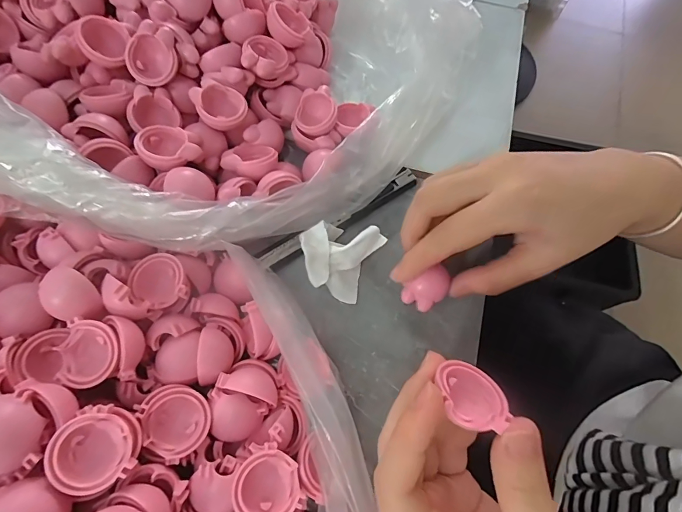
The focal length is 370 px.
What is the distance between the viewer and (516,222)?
0.189m

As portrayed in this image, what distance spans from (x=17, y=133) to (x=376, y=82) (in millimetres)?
228

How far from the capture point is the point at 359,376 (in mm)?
219

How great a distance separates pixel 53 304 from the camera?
0.177 meters

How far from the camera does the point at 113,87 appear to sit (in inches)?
9.15

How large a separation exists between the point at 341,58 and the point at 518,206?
19.4 centimetres

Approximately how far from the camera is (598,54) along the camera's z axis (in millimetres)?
1424

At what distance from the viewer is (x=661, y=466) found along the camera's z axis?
0.216 metres

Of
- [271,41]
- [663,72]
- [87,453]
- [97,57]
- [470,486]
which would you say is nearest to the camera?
[87,453]

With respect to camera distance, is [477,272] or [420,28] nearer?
[477,272]

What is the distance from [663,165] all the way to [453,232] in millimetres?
156

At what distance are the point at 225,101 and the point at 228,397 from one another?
175 mm

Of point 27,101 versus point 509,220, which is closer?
point 509,220

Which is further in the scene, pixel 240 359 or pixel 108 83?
pixel 108 83

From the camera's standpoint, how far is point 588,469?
25.8 centimetres

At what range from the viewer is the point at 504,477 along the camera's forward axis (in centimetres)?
14.1

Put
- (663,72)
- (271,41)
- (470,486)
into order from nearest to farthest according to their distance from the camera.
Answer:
(470,486)
(271,41)
(663,72)

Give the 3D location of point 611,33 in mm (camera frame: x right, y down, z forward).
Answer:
(1047, -862, 1440)

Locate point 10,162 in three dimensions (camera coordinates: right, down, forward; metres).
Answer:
(-0.155, -0.044, 0.174)

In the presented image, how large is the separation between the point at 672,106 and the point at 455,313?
187.6 cm

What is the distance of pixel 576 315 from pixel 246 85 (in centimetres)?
40.7

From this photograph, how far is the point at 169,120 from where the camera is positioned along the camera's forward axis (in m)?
0.235

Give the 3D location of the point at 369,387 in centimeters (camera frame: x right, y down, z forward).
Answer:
(1.7, 7.7, 21.8)
